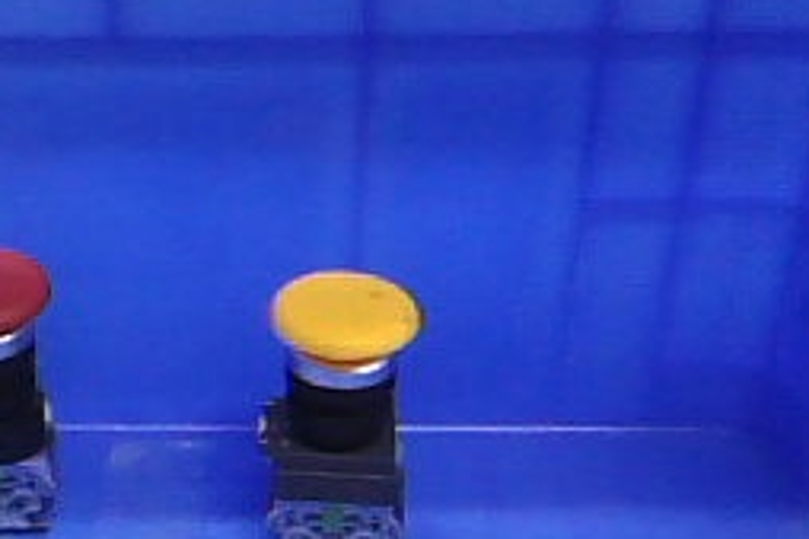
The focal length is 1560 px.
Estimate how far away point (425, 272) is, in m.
0.447
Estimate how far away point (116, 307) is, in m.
0.454
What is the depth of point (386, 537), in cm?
40.9
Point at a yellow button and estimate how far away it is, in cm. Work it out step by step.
Pixel: (336, 317)
Edge pixels: (272, 318), (422, 318)
Size in pixels = 422 − 272 = 150 px
True size ≈ 3.7 cm
Distance from the camera = focal length × true size ÷ size in pixels = 1560 × 3.7 ÷ 150 = 38.5 cm
